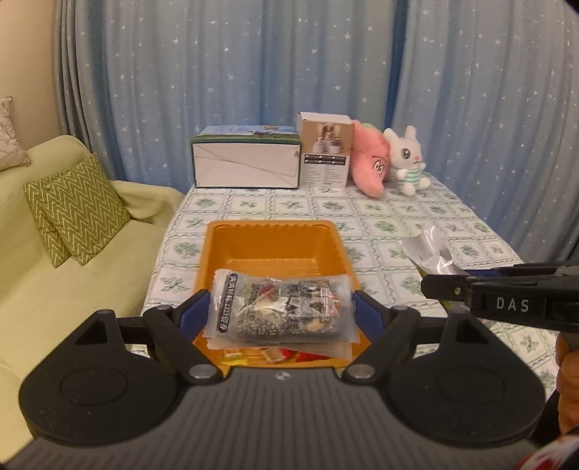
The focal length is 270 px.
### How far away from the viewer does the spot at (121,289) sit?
Seen from the camera, the spot at (121,289) lies at a depth of 31.6 inches.

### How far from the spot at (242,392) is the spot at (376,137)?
Going straight from the spot at (376,137) to the spot at (242,392) covers 29.4 inches.

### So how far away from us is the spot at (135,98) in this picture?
The spot at (135,98) lies at roughly 39.0 inches from the camera.

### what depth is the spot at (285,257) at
The spot at (285,257) appears at a camera distance of 18.8 inches.

